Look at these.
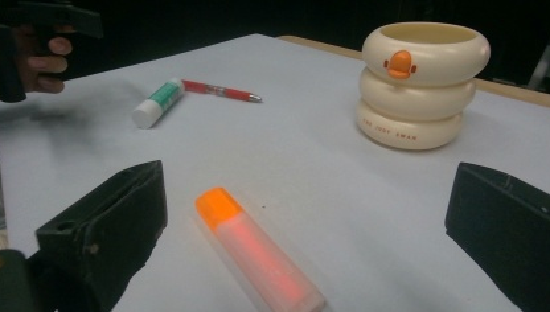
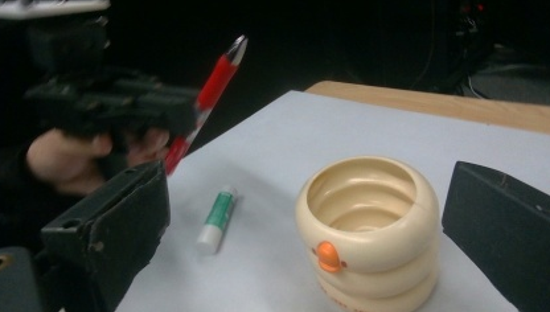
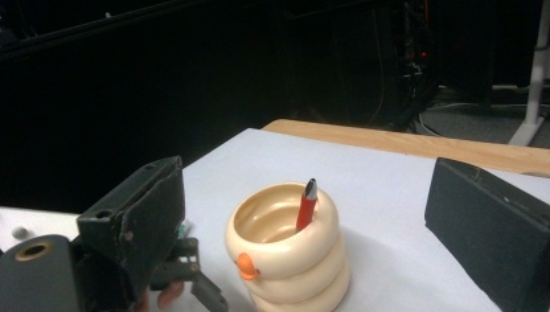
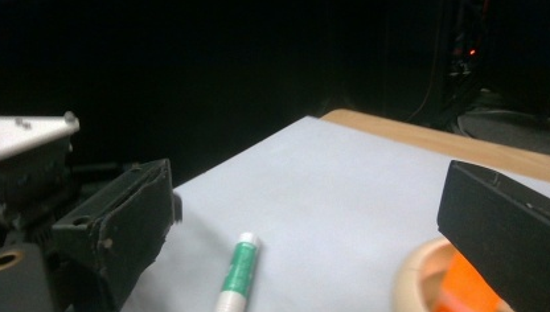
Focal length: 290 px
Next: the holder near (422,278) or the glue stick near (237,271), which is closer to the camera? the holder
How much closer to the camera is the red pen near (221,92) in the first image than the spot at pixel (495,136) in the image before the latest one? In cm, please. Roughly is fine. 104 cm
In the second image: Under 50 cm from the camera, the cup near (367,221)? yep
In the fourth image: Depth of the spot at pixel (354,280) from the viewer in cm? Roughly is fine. 27 cm
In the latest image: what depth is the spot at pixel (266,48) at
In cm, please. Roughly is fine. 114 cm
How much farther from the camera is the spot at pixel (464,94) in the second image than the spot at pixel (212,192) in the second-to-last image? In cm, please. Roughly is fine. 104 cm
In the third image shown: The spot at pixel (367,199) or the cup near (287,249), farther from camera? the spot at pixel (367,199)
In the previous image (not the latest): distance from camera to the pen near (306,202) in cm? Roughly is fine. 21 cm
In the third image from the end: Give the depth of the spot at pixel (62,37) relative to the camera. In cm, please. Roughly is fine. 21 cm
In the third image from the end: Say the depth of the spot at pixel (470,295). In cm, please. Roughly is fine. 22 cm
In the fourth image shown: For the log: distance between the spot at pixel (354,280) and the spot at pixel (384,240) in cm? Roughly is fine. 6 cm
